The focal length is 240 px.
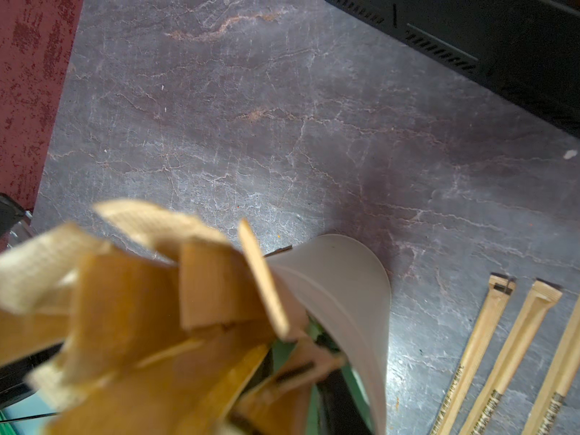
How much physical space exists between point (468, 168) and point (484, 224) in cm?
4.4

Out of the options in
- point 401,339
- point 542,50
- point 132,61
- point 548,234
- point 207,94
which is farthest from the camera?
point 132,61

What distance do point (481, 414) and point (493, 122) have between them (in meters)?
0.22

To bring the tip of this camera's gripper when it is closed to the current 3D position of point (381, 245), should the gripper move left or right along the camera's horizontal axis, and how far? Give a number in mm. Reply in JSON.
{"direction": "right", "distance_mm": 83}

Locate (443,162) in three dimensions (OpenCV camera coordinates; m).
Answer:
(0.130, -0.043, 0.204)

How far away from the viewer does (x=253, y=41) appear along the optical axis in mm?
275

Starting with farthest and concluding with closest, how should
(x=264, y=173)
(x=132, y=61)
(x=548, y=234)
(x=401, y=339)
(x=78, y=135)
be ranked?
(x=78, y=135) > (x=132, y=61) > (x=264, y=173) > (x=401, y=339) > (x=548, y=234)

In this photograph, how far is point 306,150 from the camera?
253 mm

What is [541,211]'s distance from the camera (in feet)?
0.59

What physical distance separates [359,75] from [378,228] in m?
0.14

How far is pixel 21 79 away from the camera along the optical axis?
42.9cm

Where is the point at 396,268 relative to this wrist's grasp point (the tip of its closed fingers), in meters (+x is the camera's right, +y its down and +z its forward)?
(0.094, -0.006, 0.126)

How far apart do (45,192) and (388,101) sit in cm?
59.9

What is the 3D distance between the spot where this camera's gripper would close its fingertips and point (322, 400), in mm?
29

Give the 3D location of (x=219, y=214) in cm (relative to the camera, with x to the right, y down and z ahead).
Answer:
(-8.5, -0.4, 30.1)

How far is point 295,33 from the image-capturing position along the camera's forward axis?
0.26 metres

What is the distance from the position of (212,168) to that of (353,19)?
21.0 cm

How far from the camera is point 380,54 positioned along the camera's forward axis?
8.72 inches

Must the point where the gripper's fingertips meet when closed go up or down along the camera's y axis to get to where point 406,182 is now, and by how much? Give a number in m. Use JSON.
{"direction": "up", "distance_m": 0.078}

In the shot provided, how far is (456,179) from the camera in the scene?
201mm

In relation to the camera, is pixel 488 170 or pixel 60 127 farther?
pixel 60 127

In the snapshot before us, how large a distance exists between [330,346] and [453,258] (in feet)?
0.56

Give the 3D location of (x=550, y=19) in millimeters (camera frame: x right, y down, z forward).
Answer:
(129, -91, 116)

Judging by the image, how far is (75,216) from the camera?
42.4cm

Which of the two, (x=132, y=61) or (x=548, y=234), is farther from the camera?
(x=132, y=61)

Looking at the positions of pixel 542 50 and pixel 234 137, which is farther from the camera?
pixel 234 137

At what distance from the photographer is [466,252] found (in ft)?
0.66
